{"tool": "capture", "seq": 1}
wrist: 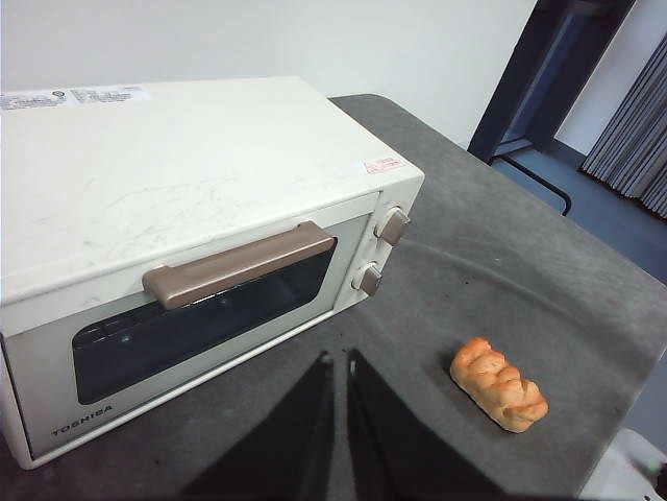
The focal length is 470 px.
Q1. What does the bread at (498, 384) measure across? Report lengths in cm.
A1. 5.7 centimeters

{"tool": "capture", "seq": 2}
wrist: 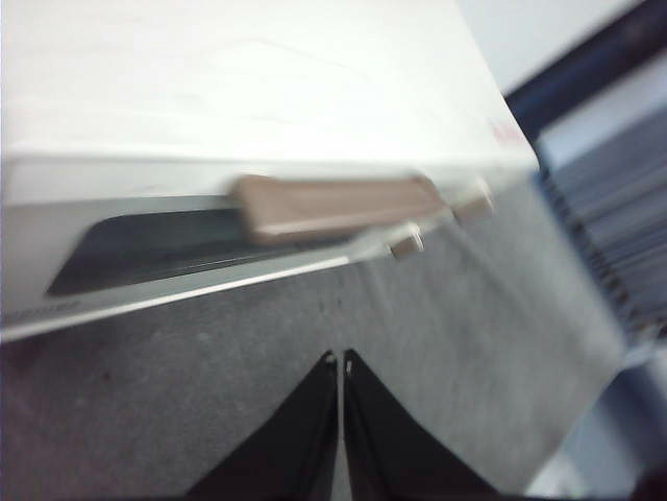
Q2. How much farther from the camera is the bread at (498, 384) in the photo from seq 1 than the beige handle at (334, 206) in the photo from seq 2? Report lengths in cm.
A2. 29.0 centimeters

